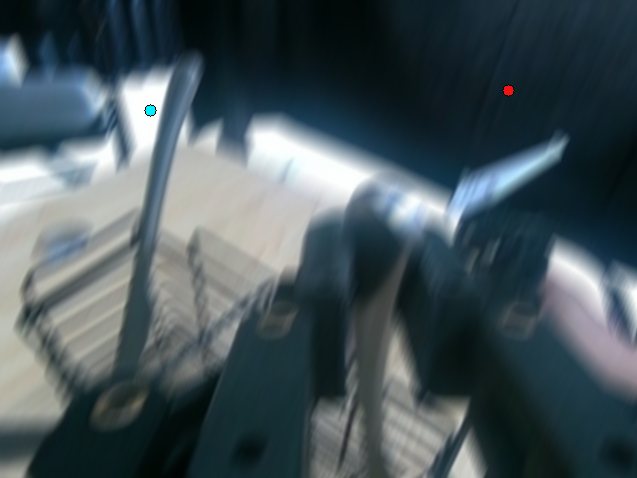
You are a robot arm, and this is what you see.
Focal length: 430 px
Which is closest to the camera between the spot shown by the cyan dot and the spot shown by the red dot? the spot shown by the red dot
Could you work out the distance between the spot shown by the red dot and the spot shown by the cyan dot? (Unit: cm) 161.8 cm
